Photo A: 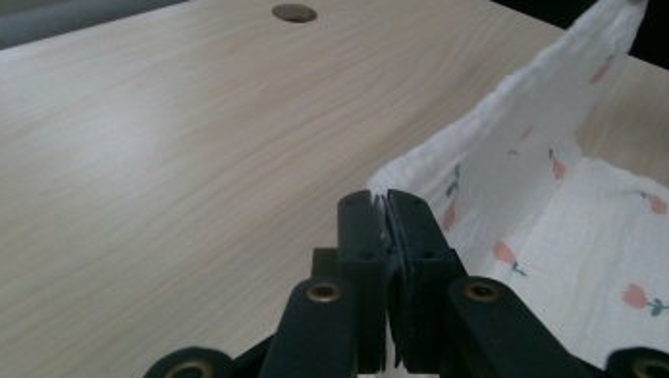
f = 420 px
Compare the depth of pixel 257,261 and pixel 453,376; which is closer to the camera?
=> Pixel 453,376
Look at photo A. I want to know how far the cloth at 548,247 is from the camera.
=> About 258 mm
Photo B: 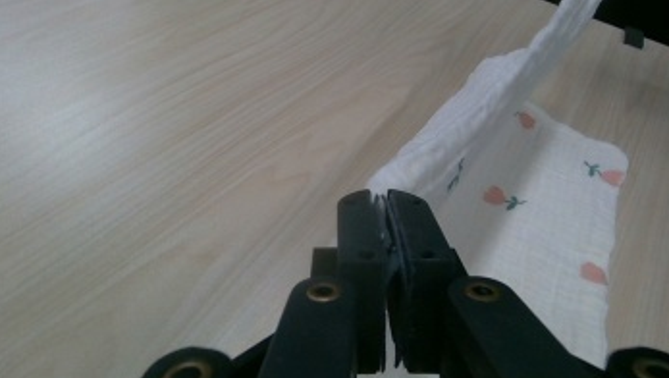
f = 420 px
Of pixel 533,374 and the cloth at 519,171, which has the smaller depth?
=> Pixel 533,374
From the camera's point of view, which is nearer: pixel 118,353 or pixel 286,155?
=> Pixel 118,353
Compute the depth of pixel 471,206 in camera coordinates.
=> About 268 mm
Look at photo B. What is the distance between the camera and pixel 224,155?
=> About 274 mm
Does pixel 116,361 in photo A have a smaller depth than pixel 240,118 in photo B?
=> Yep
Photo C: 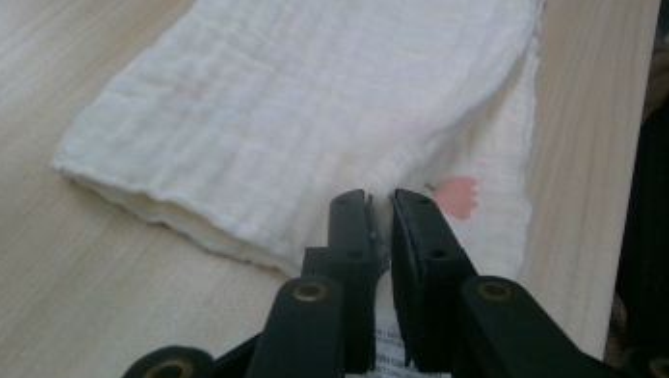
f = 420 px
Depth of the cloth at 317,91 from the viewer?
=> About 147 mm
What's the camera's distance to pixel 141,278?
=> About 120 mm
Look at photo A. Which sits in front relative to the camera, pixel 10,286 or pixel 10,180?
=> Pixel 10,286
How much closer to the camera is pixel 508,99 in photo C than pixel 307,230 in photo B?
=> 83 mm
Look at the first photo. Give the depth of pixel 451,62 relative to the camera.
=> About 420 mm
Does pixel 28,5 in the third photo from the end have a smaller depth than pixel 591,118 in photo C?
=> Nope
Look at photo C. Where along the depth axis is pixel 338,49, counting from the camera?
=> About 166 mm
